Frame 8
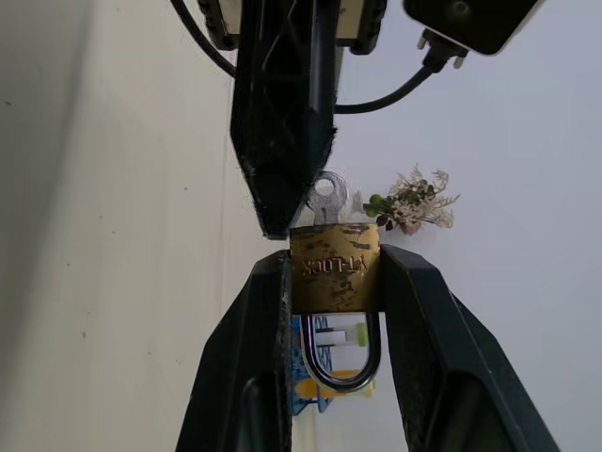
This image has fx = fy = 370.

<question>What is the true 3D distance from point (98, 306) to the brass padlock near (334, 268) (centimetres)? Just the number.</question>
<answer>16.7</answer>
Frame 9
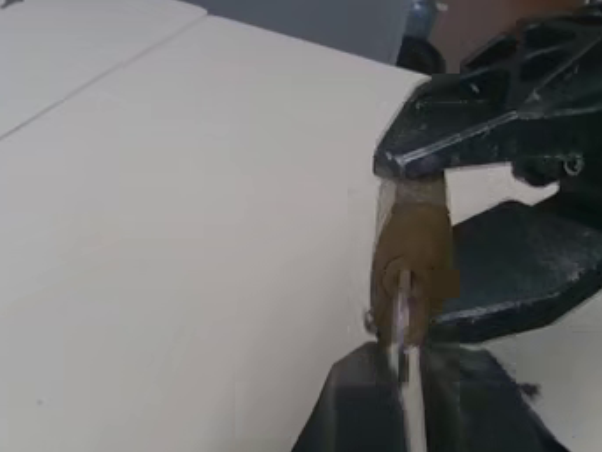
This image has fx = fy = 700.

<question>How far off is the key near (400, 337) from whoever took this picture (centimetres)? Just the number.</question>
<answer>9.4</answer>
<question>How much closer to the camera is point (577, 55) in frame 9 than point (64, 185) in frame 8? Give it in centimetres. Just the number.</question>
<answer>8.3</answer>
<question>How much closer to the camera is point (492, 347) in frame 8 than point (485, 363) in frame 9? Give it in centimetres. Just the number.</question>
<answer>2.1</answer>
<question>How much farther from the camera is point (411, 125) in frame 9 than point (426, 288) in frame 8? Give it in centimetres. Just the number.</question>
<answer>3.0</answer>
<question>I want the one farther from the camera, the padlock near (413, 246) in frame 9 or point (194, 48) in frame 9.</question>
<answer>point (194, 48) in frame 9</answer>
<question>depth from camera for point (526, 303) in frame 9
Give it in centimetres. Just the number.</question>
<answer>11.5</answer>
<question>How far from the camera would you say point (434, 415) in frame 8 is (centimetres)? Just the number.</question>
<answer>6.4</answer>
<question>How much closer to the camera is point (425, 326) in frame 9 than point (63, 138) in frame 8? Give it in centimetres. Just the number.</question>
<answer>10.2</answer>
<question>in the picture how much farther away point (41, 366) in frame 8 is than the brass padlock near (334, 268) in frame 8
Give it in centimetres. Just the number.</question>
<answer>7.2</answer>
